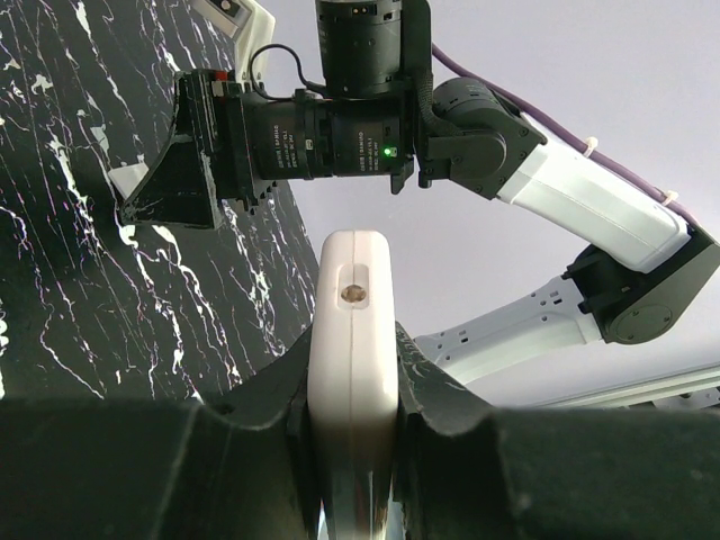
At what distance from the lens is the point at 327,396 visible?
0.079 m

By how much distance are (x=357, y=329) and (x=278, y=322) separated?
465 millimetres

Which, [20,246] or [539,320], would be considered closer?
[20,246]

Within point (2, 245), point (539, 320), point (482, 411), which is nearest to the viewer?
point (482, 411)

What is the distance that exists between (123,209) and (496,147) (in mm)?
267

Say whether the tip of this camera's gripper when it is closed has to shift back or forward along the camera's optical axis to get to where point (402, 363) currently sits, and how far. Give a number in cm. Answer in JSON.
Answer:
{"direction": "back", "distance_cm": 4.6}

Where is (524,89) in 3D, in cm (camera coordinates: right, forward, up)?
(27.3, 72.8, 30.9)

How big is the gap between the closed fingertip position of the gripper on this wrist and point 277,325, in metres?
0.399

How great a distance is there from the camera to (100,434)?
33 millimetres

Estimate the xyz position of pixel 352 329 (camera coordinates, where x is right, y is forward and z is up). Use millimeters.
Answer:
(-2, 89, -11)

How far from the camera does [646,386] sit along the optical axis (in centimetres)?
79.5

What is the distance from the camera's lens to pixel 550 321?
0.442 meters

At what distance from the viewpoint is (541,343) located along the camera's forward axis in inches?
17.92

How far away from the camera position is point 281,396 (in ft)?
0.273

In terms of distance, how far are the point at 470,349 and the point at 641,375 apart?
1.735 ft

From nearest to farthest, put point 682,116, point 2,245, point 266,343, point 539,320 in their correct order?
point 2,245, point 539,320, point 266,343, point 682,116

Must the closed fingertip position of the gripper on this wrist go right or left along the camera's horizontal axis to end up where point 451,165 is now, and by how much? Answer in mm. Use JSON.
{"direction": "right", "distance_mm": 62}

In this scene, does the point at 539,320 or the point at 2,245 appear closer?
the point at 2,245

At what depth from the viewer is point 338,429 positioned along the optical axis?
79mm

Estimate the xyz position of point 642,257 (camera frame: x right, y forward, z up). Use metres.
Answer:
(0.243, 0.375, 0.015)

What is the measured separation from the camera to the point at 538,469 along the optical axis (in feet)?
0.103

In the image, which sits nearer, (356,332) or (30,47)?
(356,332)

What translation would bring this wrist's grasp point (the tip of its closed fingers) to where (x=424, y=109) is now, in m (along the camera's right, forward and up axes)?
(0.042, 0.130, 0.124)

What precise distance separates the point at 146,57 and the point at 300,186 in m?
0.369

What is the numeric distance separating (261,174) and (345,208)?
0.495 metres

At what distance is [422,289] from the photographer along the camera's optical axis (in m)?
0.823

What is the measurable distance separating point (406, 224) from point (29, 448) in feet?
2.563
